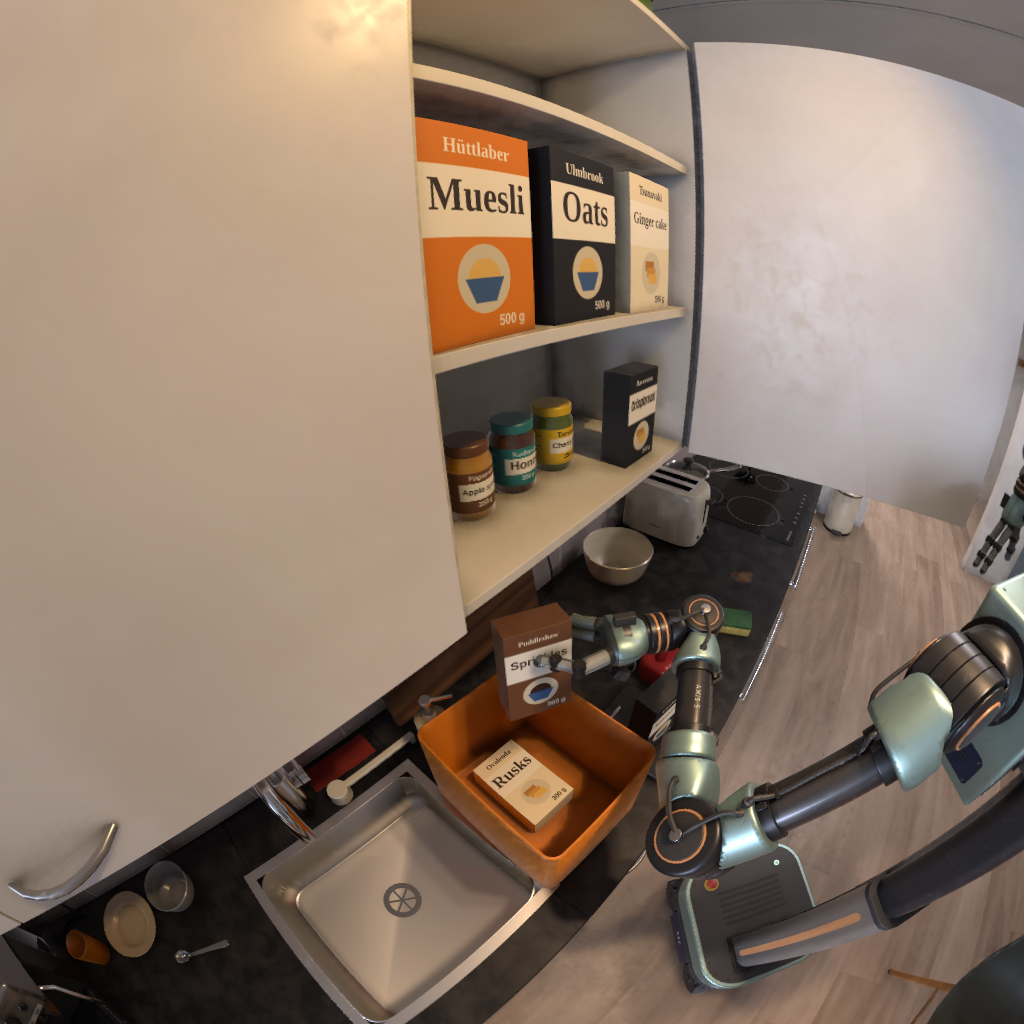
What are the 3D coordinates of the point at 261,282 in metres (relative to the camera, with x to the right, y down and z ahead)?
(-0.140, -0.128, 0.203)

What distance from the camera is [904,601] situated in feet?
7.039

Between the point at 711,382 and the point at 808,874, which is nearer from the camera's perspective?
the point at 711,382

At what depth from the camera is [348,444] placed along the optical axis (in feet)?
0.939

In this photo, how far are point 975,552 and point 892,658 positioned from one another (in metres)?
1.580

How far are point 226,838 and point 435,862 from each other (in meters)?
0.435

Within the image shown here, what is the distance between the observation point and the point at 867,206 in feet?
1.404

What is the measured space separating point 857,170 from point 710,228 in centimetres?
28.6

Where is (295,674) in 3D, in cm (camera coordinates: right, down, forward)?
(-16.7, 12.6, 30.6)

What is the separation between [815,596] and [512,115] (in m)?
2.883

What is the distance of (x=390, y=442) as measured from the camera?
31.2 cm

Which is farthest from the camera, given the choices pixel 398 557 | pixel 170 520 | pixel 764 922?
pixel 764 922

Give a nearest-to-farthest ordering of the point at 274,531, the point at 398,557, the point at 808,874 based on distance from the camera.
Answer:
the point at 274,531, the point at 398,557, the point at 808,874

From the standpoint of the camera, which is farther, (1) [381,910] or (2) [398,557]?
(1) [381,910]

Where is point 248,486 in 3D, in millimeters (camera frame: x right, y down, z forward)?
(-159, -15, 240)

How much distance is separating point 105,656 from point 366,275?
0.291 meters

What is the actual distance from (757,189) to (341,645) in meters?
0.839

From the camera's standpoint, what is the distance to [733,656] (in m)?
0.984

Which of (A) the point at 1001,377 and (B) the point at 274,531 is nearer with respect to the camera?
(B) the point at 274,531

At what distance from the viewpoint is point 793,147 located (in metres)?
0.444

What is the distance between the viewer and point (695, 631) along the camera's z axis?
0.579 m

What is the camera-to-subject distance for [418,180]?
0.284 meters

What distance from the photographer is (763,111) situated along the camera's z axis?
434 millimetres
